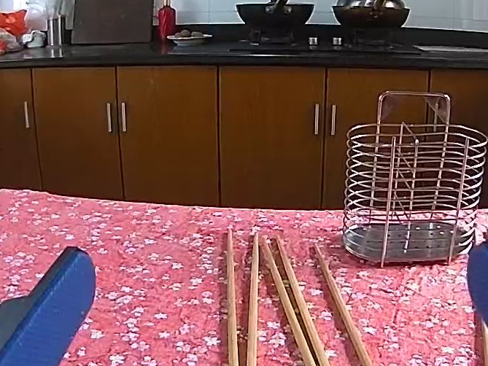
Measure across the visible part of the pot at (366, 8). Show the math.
Actual size: about 30.0 cm
Edges: (333, 6), (408, 8)
Apparent size = sqrt((408 - 333)^2 + (8 - 6)^2) = 75 px
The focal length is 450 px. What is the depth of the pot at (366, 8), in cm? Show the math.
Depth = focal length * actual size / apparent size = 450 * 30.0 / 75 = 180.0 cm
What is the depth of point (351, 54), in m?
1.588
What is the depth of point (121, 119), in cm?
158.6
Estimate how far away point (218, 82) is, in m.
1.559
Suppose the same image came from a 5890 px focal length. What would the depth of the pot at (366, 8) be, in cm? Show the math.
Depth = focal length * actual size / apparent size = 5890 * 30.0 / 75 = 2356.0 cm
